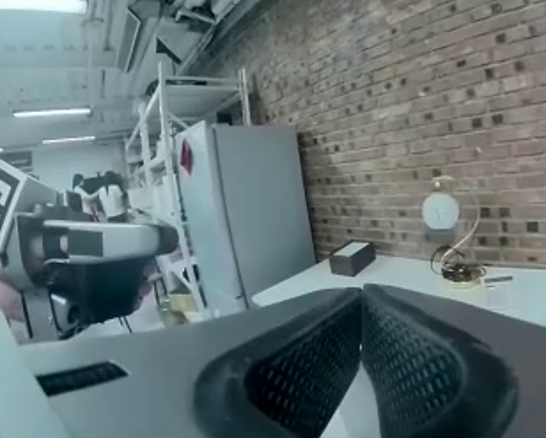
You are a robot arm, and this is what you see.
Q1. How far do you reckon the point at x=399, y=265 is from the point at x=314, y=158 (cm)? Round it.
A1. 77 cm or so.

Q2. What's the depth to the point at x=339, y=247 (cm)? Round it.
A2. I'd say 154 cm.

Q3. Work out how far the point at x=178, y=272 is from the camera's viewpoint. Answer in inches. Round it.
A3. I'd estimate 84 in.

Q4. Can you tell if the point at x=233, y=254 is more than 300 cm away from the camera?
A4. Nope.

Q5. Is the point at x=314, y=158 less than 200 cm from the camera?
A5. Yep.

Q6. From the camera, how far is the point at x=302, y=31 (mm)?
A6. 1362 mm from the camera.

